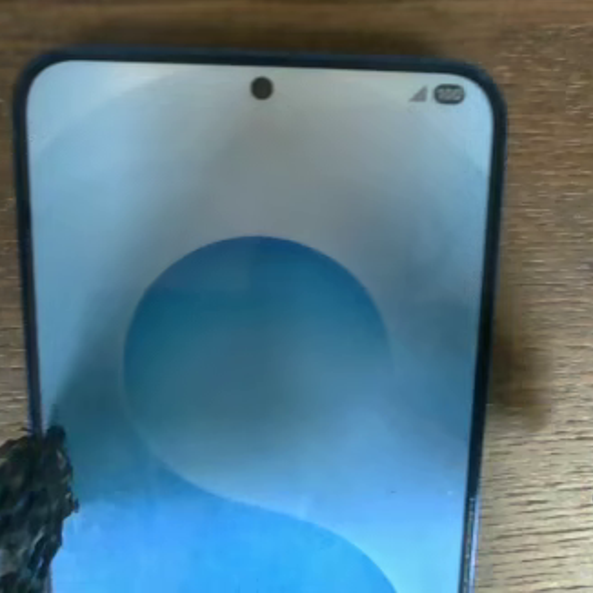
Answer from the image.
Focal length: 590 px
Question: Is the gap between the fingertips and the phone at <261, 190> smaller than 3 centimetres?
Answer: No.

